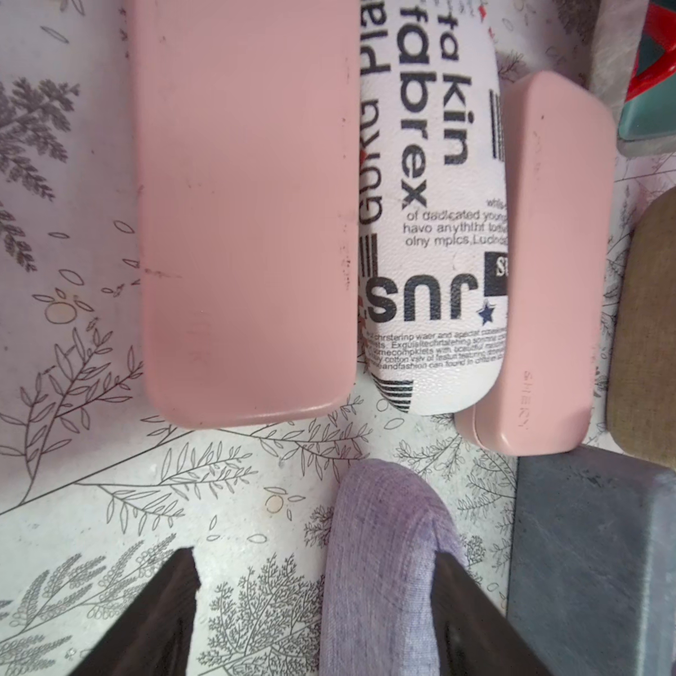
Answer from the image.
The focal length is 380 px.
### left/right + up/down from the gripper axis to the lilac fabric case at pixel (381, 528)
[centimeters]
1.9 cm to the right, 2.0 cm down.

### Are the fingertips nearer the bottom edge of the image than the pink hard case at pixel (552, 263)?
Yes.

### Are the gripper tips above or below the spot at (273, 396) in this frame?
Below.

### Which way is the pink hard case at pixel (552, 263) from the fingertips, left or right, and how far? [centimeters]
10.4 cm to the right.

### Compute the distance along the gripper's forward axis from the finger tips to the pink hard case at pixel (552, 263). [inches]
4.3 in.

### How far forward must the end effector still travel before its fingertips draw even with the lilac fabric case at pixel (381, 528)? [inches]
1.0 in.

